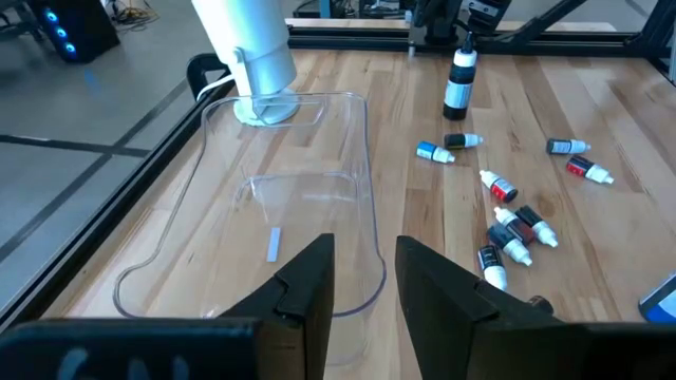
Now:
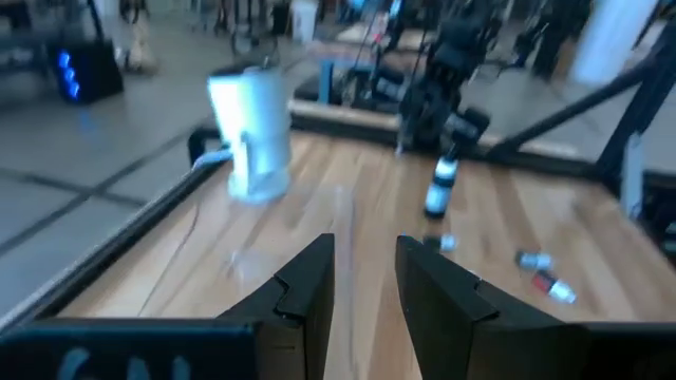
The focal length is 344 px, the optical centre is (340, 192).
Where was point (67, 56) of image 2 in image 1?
[51, 14]
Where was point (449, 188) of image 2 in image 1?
[469, 84]
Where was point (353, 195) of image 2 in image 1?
[366, 106]
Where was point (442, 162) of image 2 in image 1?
[458, 54]
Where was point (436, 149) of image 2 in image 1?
[452, 44]
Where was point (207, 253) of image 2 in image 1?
[224, 181]
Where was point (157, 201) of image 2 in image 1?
[165, 137]
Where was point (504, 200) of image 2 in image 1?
[531, 90]
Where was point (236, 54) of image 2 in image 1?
out of view
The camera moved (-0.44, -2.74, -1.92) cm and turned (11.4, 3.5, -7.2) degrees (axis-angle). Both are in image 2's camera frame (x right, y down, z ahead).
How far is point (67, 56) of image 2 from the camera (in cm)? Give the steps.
In image 1: (51, 14)
Lens distortion: small
With the camera's turn undone = (51, 14) rotated by (-11.4, -3.5, 7.2) degrees = (61, 53)
Disparity in x = 61 - 67 = -6 px, too small to triangulate
Estimated depth ≈ 272.7 cm
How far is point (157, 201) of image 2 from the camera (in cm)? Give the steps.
In image 1: (165, 137)
Lens distortion: small
With the camera's turn undone = (165, 137) rotated by (-11.4, -3.5, 7.2) degrees = (145, 182)
Disparity in y = 182 - 201 = -19 px
Pixels from centre = 182 - 192 = -10 px
Depth = (focal length × move down - pixels from centre × move ahead) / disparity = (344 × (-2.74) - (-10) × (-1.92)) / (-19) = (-942.56 - 19.2) / (-19) = -961.76 / (-19) = 50.6 cm
